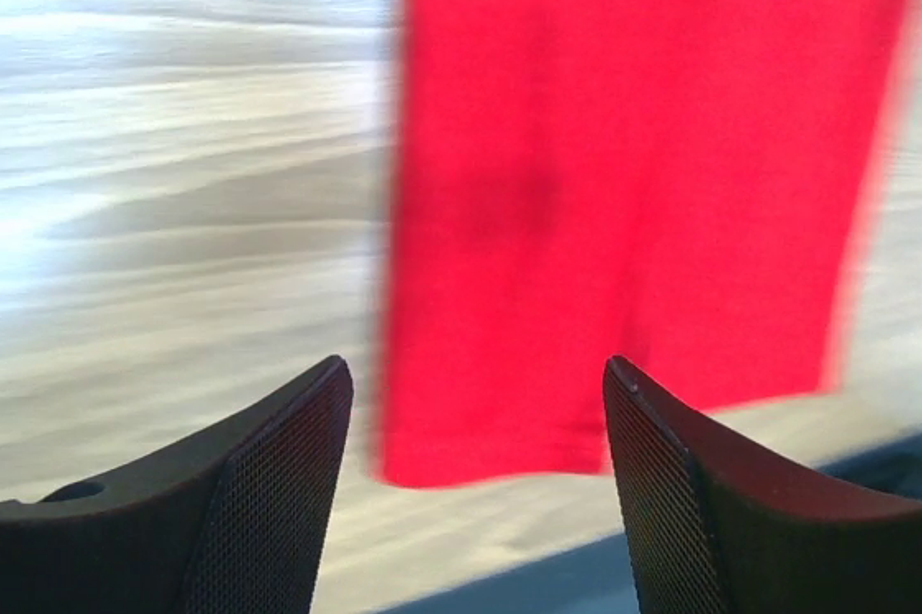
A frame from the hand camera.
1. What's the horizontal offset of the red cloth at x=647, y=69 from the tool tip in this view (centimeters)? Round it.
About 6 cm to the right.
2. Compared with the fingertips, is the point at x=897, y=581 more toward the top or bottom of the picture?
The point at x=897, y=581 is nearer the bottom of the picture than the fingertips.
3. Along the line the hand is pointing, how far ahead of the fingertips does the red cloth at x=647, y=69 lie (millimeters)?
Close to 125 mm.
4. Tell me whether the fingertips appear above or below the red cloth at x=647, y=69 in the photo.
The fingertips appear below the red cloth at x=647, y=69 in the photo.
